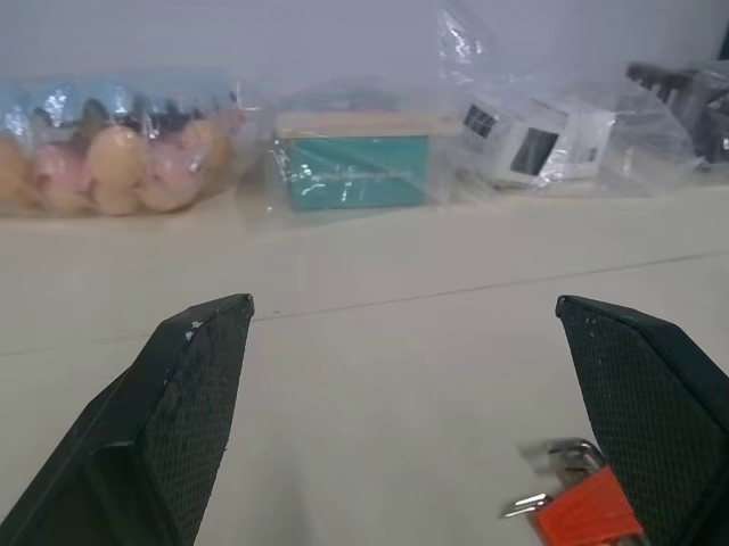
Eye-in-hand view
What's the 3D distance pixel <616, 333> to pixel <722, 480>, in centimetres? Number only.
2.8
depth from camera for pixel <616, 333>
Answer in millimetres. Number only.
79
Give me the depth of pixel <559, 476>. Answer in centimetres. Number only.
19.0
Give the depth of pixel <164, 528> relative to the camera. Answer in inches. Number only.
2.4
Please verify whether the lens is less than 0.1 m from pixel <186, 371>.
yes
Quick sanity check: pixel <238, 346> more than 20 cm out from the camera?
no
